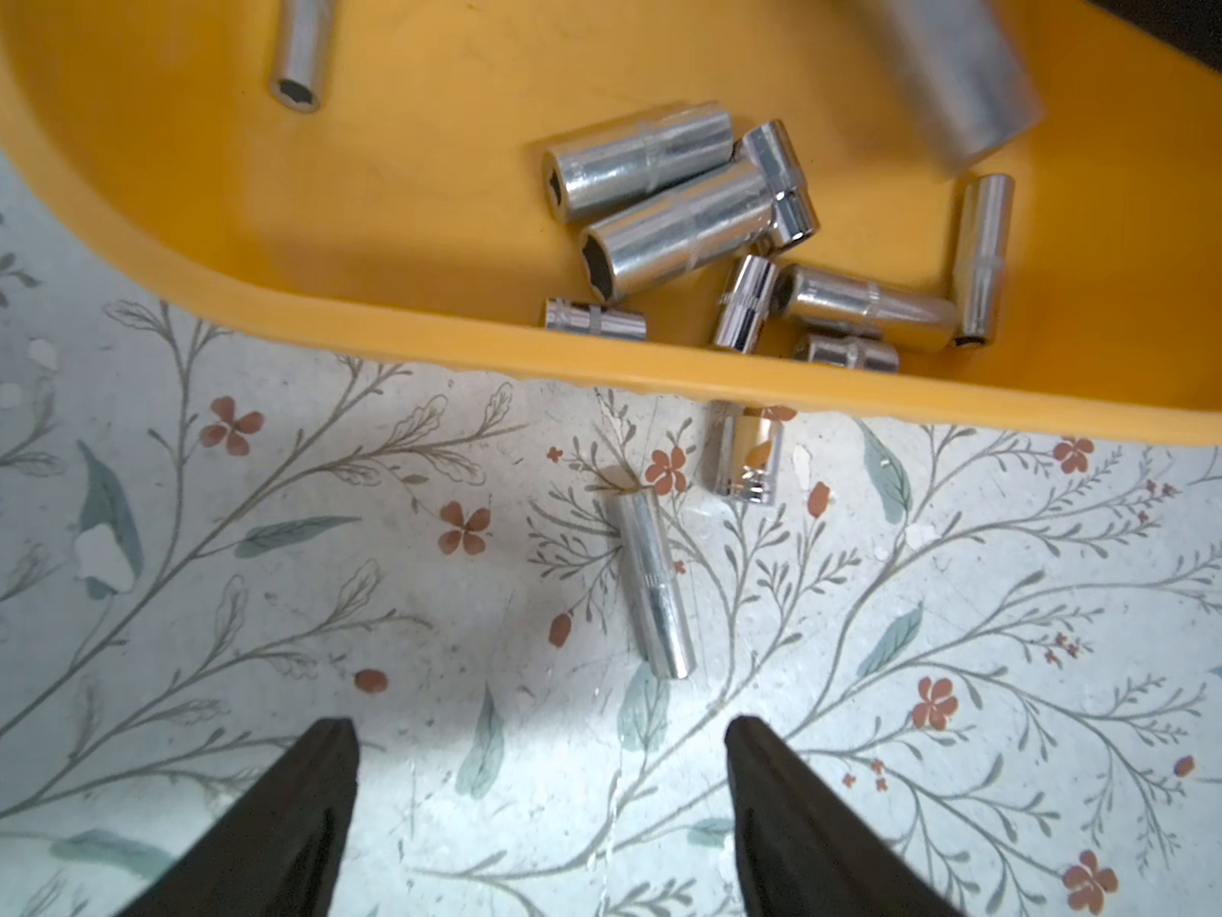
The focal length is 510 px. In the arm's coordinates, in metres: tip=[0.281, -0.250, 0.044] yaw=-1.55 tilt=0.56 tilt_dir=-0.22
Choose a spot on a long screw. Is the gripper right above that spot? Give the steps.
Long screw: at (652, 582)
Going straight down, the gripper lands at: (534, 672)
Offset right in the image ≈ 0.031 m
Offset up in the image ≈ 0.021 m
Image right, in the arm's axes = (cos(yaw), sin(yaw)) = (cos(-1.55), sin(-1.55)) = (0.021, -1.000)
Image up, in the arm's axes = (-sin(yaw), cos(yaw)) = (1.000, 0.021)
Move = offset right × image right + offset up × image up = 0.031 × (0.021, -1.000) + 0.021 × (1.000, 0.021) = (0.022, -0.031) m
Target = tip + move = (0.281, -0.250) + (0.022, -0.031) = (0.303, -0.281) m
Length of the move = √(0.022² + (-0.031)²) = 0.038 m
Lined up (within 0.02 m)? 0.038 ≥ 0.02, so no
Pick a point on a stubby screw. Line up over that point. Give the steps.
Stubby screw: at (749, 453)
Going straight down, the gripper lands at: (534, 672)
Offset right in the image ≈ 0.060 m
Offset up in the image ≈ 0.054 m
Image right, in the arm's axes = (cos(yaw), sin(yaw)) = (cos(-1.55), sin(-1.55)) = (0.021, -1.000)
Image up, in the arm's axes = (-sin(yaw), cos(yaw)) = (1.000, 0.021)
Move = offset right × image right + offset up × image up = 0.060 × (0.021, -1.000) + 0.054 × (1.000, 0.021) = (0.055, -0.059) m
Target = tip + move = (0.281, -0.250) + (0.055, -0.059) = (0.336, -0.309) m
Length of the move = √(0.055² + (-0.059)²) = 0.081 m
Lined up to begin with (within 0.02 m)? 0.081 ≥ 0.02, so no
